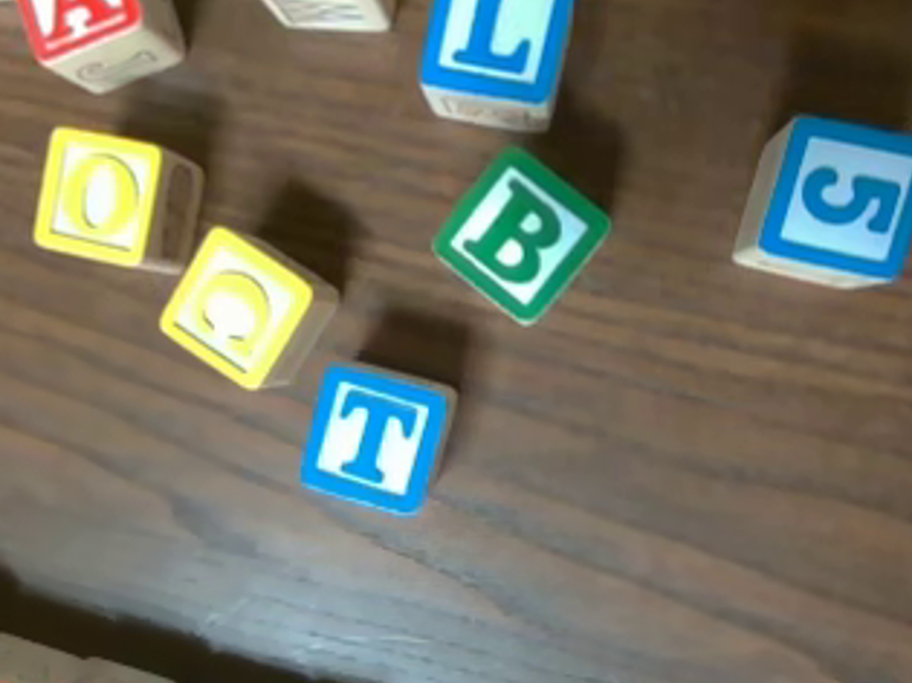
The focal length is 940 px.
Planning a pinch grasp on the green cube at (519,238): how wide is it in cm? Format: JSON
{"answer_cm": 3}

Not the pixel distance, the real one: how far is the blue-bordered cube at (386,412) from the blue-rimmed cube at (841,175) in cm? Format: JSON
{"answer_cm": 11}

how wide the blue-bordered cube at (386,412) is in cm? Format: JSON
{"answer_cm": 3}

